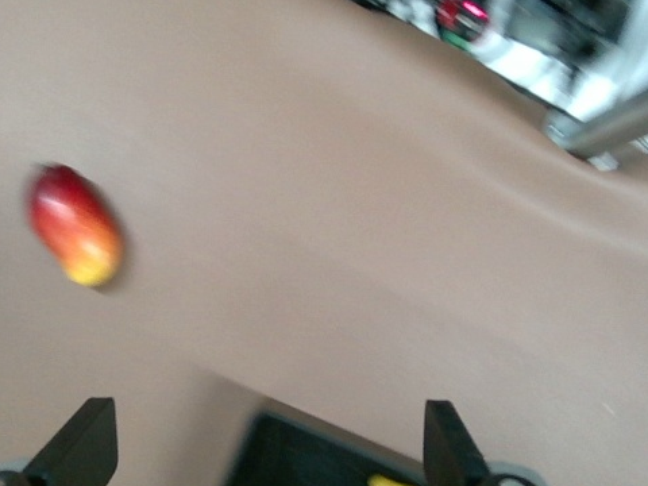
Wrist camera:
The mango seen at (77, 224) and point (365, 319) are 296 mm apart.
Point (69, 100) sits 537 mm from the camera.
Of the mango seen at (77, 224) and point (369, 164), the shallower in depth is the mango seen at (77, 224).
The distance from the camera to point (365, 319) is 544 mm.
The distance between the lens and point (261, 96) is 556 mm.
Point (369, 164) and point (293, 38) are 162 mm apart.
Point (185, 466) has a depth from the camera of 515 mm.
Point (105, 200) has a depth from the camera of 531 mm.
